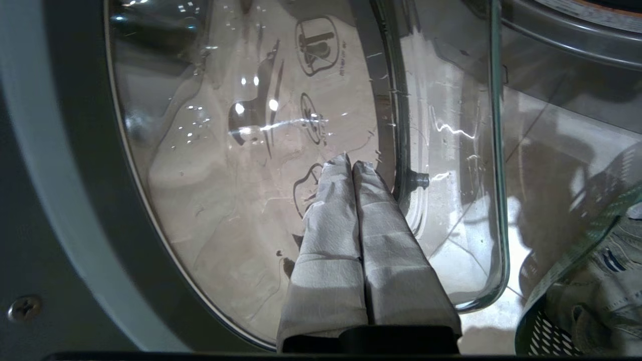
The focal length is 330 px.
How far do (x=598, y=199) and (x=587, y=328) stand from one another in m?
0.251

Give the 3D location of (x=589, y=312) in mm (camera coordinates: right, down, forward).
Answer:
(490, 233, 585)

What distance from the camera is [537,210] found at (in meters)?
0.693

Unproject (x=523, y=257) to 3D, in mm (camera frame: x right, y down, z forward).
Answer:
(441, 158, 699)

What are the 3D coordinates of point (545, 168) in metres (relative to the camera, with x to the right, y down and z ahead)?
(0.482, -0.035, 0.689)

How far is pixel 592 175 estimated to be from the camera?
0.648 m

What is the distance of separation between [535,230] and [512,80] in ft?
1.054

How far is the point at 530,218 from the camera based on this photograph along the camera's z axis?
0.698 m

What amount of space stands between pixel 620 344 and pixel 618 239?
0.546 feet

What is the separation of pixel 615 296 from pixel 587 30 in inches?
18.35

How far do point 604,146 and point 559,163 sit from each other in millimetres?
79

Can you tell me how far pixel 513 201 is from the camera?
0.712 meters

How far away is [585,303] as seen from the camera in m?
0.597

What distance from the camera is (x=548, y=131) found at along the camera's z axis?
68.8 cm

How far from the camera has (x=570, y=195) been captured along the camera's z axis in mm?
665

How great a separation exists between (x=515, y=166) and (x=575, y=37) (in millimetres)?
344

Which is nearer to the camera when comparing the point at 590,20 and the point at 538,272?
the point at 590,20

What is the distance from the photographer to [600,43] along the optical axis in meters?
0.415

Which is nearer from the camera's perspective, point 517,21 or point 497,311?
point 517,21

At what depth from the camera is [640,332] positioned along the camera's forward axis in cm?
51.1
